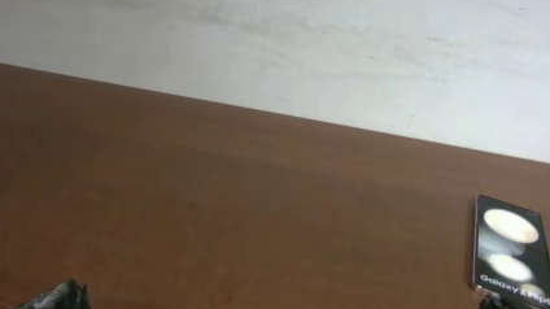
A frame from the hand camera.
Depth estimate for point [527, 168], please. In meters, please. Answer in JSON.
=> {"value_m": 0.583}
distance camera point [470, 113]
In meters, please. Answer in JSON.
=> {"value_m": 0.590}
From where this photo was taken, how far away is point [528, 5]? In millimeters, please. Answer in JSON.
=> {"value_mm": 517}
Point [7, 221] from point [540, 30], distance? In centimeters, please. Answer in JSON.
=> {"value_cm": 62.8}
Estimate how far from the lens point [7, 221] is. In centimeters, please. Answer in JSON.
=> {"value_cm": 35.4}
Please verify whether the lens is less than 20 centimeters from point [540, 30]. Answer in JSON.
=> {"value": false}
